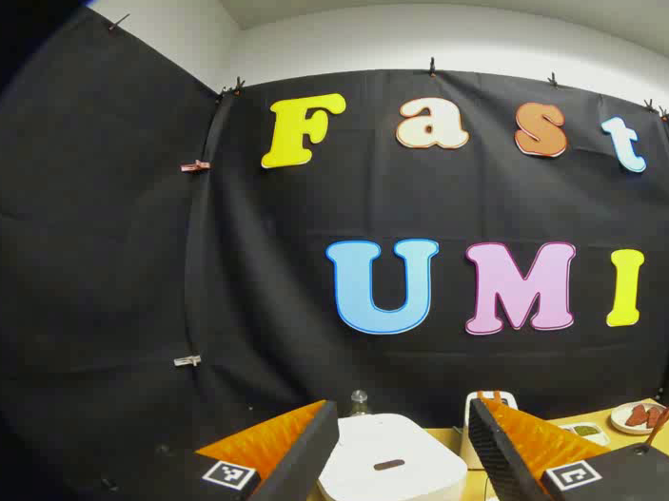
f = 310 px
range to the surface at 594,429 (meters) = 0.462
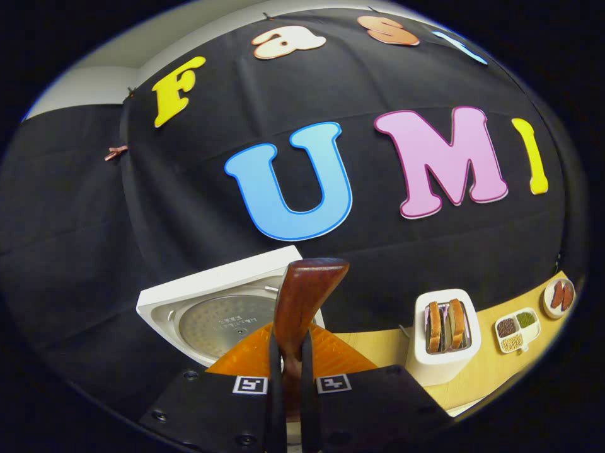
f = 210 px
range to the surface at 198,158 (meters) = 0.522
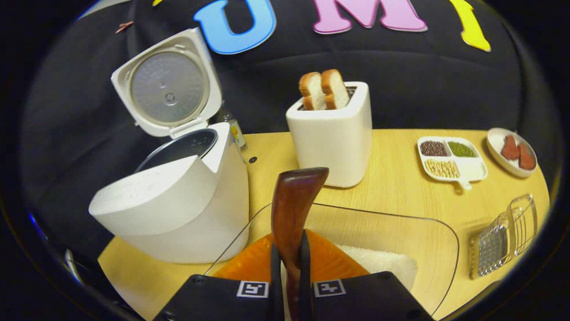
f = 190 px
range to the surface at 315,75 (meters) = 0.272
